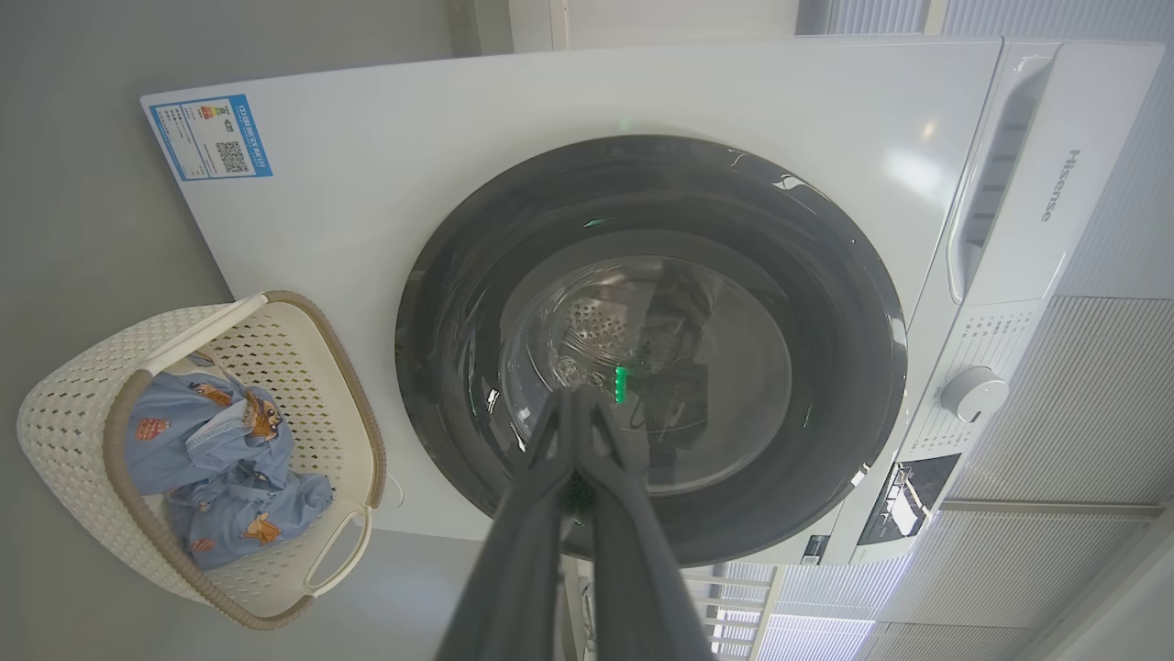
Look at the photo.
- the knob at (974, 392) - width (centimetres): 5
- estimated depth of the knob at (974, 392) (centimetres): 39
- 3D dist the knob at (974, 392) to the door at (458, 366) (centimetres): 47
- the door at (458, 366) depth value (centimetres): 42
